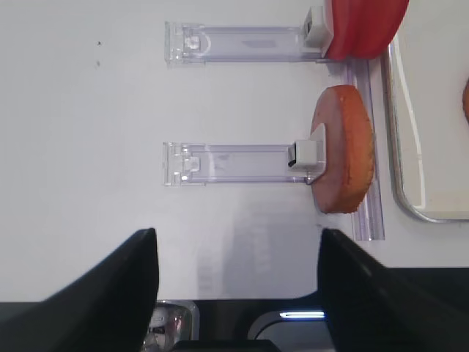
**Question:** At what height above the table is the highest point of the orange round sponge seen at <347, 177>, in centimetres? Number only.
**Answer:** 10.1

